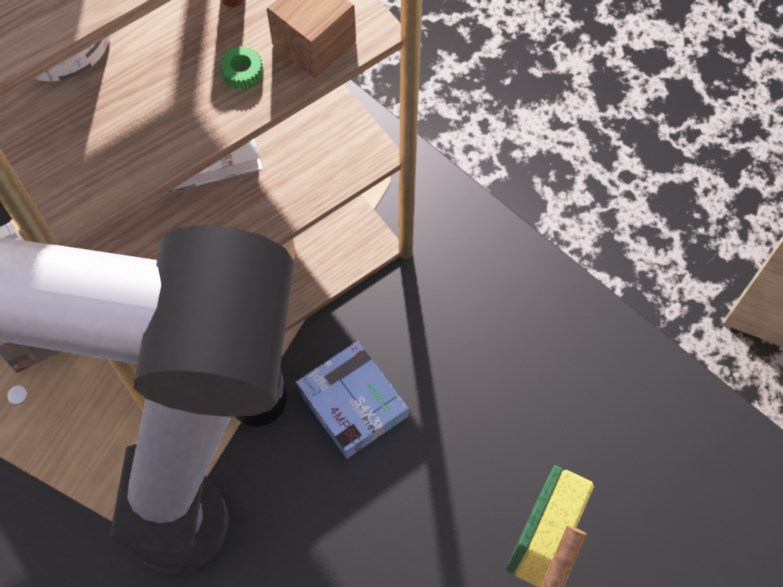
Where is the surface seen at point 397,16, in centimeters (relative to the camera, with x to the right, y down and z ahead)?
(1.2, -56.9, 235.4)

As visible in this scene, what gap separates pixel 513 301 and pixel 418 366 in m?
0.125

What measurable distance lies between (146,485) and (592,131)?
1.560 metres

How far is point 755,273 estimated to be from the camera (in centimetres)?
212.3

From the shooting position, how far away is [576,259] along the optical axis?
213.5cm

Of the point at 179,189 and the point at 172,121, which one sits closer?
the point at 172,121

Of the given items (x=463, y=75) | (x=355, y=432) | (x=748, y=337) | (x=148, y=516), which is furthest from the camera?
(x=463, y=75)

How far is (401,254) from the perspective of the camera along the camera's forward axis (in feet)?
4.021

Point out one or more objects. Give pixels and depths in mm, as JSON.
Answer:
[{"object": "sponge", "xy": [549, 523], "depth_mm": 693}, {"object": "coin", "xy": [17, 394], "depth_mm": 1169}]

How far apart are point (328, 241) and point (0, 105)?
0.444m

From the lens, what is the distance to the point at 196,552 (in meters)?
1.073

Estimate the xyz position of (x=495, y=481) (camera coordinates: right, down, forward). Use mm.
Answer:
(103, 187, 1136)

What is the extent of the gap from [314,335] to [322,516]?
0.626 ft

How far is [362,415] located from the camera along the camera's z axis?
1134mm

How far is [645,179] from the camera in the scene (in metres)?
2.202

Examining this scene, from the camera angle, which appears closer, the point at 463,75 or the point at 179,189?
the point at 179,189

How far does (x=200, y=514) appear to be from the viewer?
3.527ft

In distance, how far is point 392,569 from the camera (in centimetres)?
110.2
